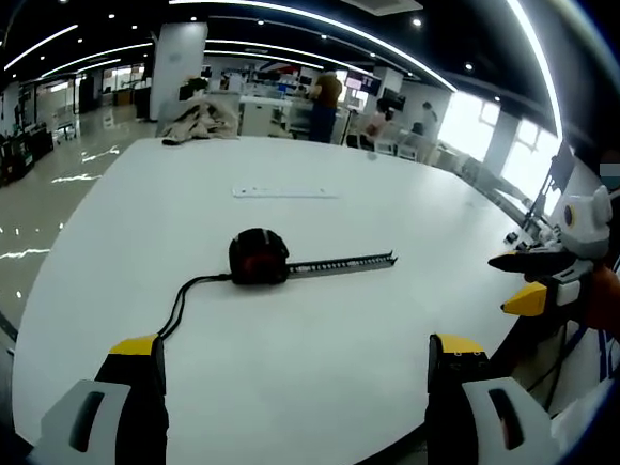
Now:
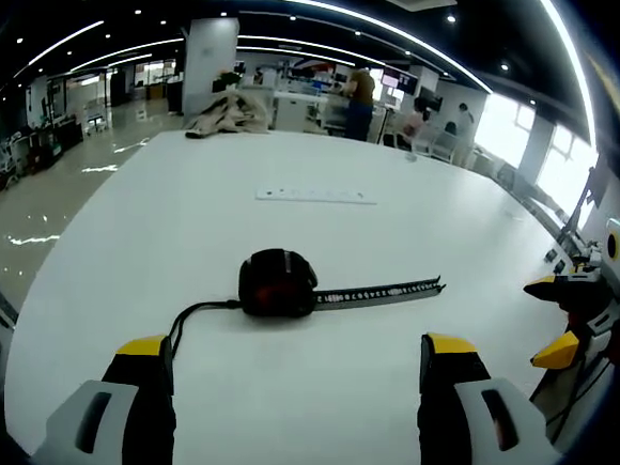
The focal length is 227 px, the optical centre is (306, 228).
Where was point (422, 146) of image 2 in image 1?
[385, 145]
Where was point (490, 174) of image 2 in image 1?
[454, 169]
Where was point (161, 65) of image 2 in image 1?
[129, 70]
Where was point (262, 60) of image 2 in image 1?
[228, 64]
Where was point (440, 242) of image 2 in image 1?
[395, 226]
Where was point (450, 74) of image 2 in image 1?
[415, 74]
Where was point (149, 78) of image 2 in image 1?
[116, 84]
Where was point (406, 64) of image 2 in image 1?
[370, 65]
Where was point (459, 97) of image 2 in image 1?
[422, 97]
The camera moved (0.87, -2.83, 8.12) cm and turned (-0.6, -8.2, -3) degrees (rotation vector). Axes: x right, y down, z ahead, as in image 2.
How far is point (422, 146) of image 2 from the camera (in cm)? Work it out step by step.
Same point in image 1: (385, 145)
Lens distortion: too large to triangulate
Depth ≈ 269.1 cm
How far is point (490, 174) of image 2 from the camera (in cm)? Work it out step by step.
Same point in image 1: (454, 169)
Lens distortion: too large to triangulate
Depth ≈ 347.6 cm
